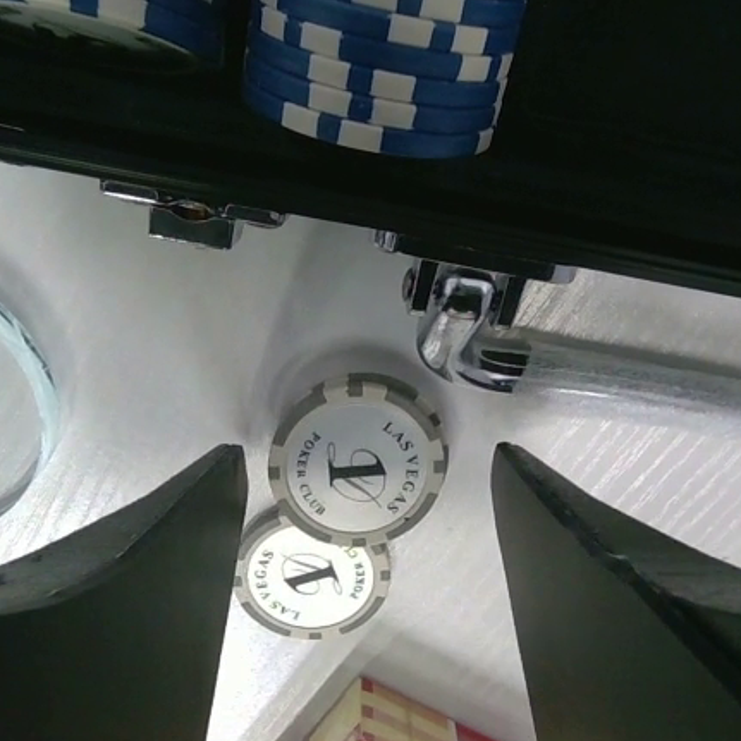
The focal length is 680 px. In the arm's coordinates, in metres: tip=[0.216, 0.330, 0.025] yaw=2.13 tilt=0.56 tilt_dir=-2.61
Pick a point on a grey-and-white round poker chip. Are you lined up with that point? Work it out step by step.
Grey-and-white round poker chip: at (358, 456)
Going straight down, the gripper lands at: (366, 445)
Error right in the image ≈ -0.002 m
Error up in the image ≈ -0.003 m
Image right, in the arm's axes = (cos(yaw), sin(yaw)) = (cos(2.13), sin(2.13)) = (-0.531, 0.848)
Image up, in the arm's axes = (-sin(yaw), cos(yaw)) = (-0.848, -0.531)
Move = error right × image right + error up × image up = -0.002 × (-0.531, 0.848) + (-0.003) × (-0.848, -0.531) = (0.004, 0.000) m
Target = tip + move = (0.216, 0.330) + (0.004, 0.000) = (0.220, 0.330) m
Distance to move = √(0.004² + 0.000²) = 0.004 m
Lined up (within 0.02 m)? 0.004 < 0.02, so yes
